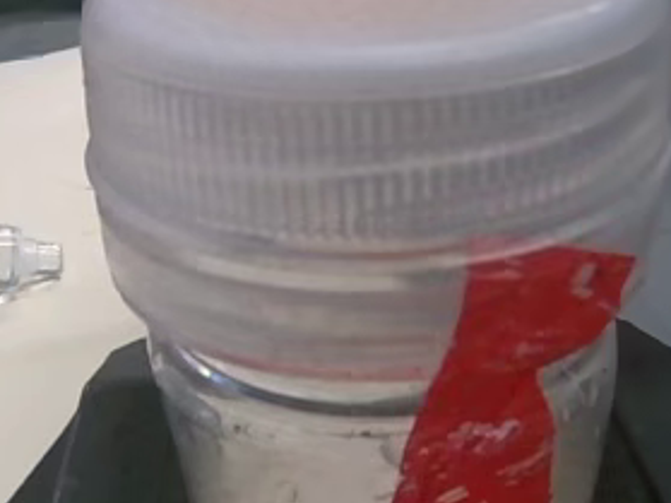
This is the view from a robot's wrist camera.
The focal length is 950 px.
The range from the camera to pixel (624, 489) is 0.066 m.
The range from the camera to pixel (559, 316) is 0.057 m.
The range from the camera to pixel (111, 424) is 0.068 m.
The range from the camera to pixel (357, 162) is 0.052 m.
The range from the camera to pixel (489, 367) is 0.056 m.
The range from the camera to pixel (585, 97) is 0.054 m.
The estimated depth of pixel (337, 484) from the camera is 0.060 m.
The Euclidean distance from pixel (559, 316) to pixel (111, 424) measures 0.032 m.
